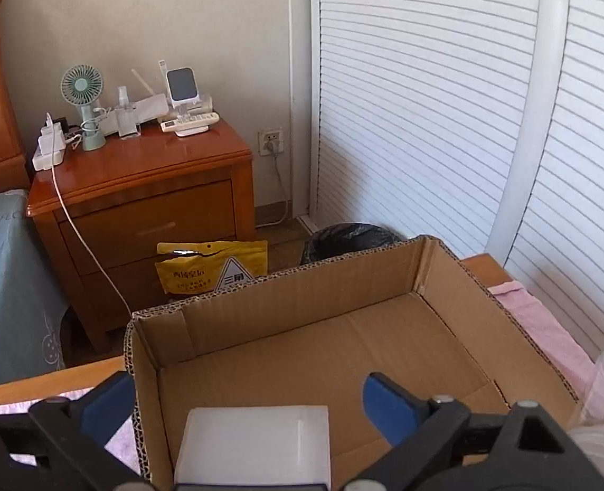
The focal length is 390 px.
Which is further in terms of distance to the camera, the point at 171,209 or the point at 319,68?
the point at 319,68

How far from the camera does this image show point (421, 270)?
1.106ft

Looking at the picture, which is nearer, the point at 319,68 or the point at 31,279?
the point at 31,279

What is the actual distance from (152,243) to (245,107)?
565 mm

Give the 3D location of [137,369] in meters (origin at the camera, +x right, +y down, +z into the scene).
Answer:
(-0.101, 0.076, 0.218)

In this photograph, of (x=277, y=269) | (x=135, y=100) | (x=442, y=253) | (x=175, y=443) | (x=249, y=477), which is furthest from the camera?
(x=277, y=269)

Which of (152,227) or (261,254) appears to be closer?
(152,227)

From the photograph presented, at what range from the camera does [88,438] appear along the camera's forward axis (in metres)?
0.07

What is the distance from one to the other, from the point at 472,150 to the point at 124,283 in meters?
0.79

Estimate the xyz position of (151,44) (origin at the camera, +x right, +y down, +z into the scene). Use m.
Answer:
(-0.385, -0.561, 0.916)

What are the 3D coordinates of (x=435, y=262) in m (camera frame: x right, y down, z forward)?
(0.114, 0.013, 0.322)

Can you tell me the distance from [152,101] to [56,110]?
27.2cm

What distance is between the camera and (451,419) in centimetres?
8.2

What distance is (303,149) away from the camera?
4.275 feet

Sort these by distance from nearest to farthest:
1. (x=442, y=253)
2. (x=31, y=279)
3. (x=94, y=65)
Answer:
1. (x=442, y=253)
2. (x=31, y=279)
3. (x=94, y=65)

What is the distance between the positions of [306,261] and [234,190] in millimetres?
235

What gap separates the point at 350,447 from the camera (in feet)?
0.77

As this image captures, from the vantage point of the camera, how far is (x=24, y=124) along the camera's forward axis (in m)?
0.82

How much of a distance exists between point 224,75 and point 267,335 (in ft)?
3.19

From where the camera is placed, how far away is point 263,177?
1.32m

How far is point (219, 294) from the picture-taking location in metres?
0.27

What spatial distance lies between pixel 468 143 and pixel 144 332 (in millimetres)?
659

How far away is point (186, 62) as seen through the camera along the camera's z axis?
0.99 m
